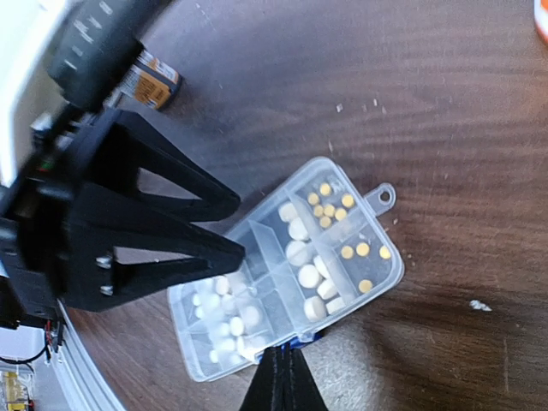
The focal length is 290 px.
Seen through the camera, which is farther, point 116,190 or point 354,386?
point 116,190

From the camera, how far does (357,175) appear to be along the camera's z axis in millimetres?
140

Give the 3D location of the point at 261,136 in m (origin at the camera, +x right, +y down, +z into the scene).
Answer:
(-0.011, -0.044, 0.190)

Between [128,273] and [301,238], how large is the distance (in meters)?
0.085

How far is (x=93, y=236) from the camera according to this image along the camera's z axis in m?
0.086

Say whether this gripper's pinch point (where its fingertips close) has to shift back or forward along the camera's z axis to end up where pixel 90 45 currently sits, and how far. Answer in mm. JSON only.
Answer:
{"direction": "back", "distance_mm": 29}

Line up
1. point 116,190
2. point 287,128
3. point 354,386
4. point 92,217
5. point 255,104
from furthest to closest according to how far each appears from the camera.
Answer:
point 255,104 → point 287,128 → point 116,190 → point 354,386 → point 92,217

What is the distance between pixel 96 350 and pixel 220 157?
268mm

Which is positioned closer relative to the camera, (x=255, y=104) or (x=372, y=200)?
(x=372, y=200)

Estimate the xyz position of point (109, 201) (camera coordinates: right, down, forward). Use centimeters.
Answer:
(-6.0, -0.1, 9.2)

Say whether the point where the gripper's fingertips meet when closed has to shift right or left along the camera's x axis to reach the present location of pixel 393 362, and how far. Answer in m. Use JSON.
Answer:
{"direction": "right", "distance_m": 0.047}

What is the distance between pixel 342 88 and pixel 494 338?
0.494 ft

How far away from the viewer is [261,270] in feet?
0.490

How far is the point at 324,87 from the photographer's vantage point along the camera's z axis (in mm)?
170

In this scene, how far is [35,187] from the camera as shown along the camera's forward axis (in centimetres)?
8.0

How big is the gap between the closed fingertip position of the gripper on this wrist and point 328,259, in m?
0.050

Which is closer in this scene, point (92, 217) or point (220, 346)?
point (92, 217)

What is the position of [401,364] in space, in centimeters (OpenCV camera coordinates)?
(5.1, 6.6, 10.0)

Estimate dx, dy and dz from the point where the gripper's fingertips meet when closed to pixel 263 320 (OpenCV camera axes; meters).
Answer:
(-0.009, 0.005, 0.047)

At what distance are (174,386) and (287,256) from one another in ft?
0.445

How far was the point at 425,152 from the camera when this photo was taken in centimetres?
12.1

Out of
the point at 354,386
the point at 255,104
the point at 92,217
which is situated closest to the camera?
the point at 92,217

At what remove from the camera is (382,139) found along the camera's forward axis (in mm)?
137

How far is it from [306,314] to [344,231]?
0.041 metres

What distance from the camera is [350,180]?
0.141 meters

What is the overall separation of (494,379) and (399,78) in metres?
0.152

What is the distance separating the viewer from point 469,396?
7.8 cm
